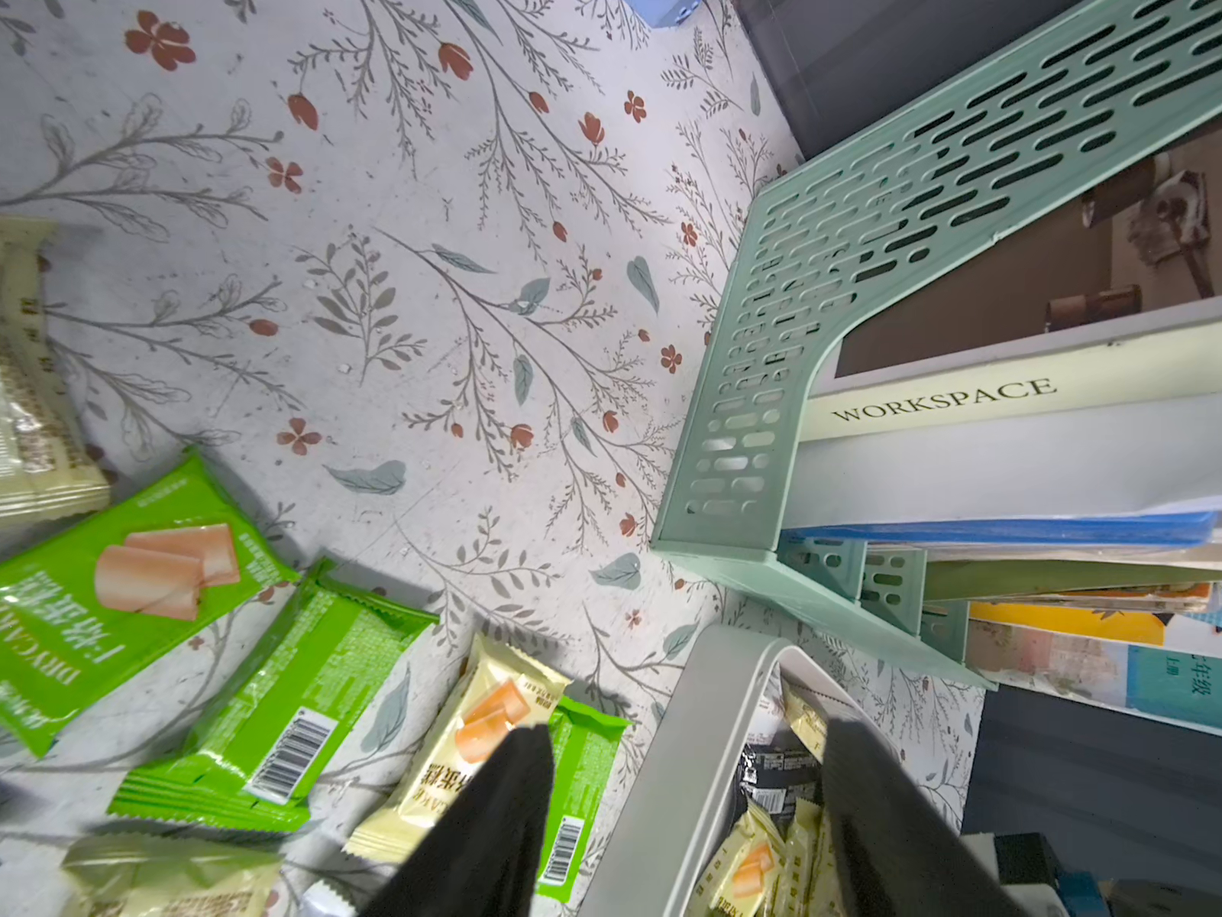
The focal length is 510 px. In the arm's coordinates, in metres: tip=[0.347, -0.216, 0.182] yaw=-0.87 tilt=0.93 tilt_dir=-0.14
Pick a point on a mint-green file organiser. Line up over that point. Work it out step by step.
Mint-green file organiser: pixel (1127, 71)
Going straight down, the gripper lands at: (411, 624)
Offset right in the picture ≈ 0.191 m
Offset up in the picture ≈ 0.205 m
Picture right, in the arm's axes = (cos(yaw), sin(yaw)) = (cos(-0.87), sin(-0.87)) = (0.645, -0.764)
Picture up, in the arm's axes = (-sin(yaw), cos(yaw)) = (0.764, 0.645)
Move = offset right * picture right + offset up * picture up = 0.191 * (0.645, -0.764) + 0.205 * (0.764, 0.645) = (0.280, -0.014) m
Target = tip + move = (0.347, -0.216) + (0.280, -0.014) = (0.627, -0.230) m
Distance to move = sqrt(0.280^2 + (-0.014)^2) = 0.280 m
Lined up before moving (within 0.02 m)? 0.280 >= 0.02, so no
